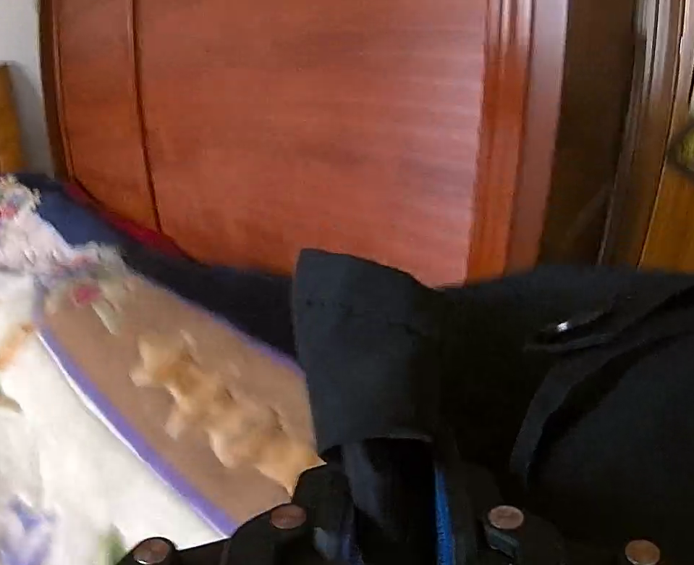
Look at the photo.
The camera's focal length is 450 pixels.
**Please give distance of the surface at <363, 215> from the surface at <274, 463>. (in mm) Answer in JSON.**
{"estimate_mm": 316}

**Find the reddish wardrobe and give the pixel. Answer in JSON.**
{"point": [310, 54]}

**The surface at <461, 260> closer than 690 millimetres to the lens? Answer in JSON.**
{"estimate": true}

